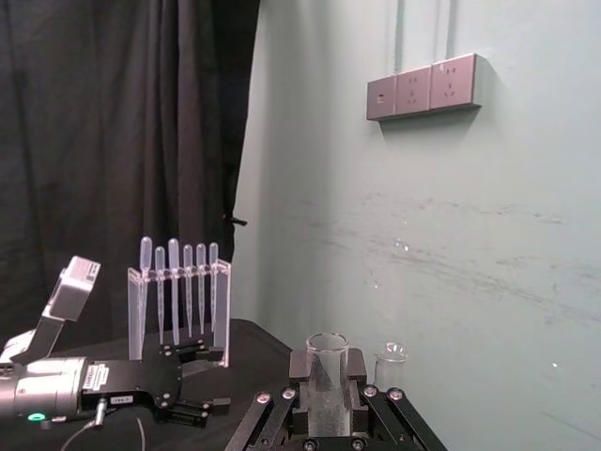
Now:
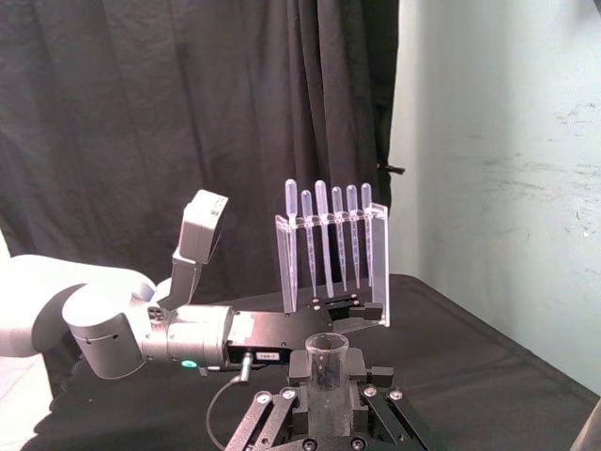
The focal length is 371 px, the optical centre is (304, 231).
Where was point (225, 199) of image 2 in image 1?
[98, 265]
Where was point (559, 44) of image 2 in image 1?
[361, 147]
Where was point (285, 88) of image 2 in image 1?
[138, 136]
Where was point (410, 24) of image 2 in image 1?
[259, 99]
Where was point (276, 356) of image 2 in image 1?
[130, 399]
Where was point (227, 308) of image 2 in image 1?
[83, 359]
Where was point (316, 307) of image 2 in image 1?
[168, 353]
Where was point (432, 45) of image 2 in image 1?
[275, 121]
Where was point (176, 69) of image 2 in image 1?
[10, 93]
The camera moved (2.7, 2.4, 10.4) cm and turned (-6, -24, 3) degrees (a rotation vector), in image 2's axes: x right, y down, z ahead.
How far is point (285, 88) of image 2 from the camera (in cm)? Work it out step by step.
In image 1: (138, 136)
Lens distortion: small
Without the rotation = (138, 136) rotated by (6, 24, -3) degrees = (296, 108)
Parallax in y = 108 - 88 = 20 px
Pixels from centre = 108 - 231 = -123 px
Depth = (focal length * move down - pixels from centre * move ahead) / parallax = (371 * 2.4 - (-123) * 10.4) / 20 = (890.4 - (-1279.2)) / 20 = 2169.6 / 20 = 108.5 cm
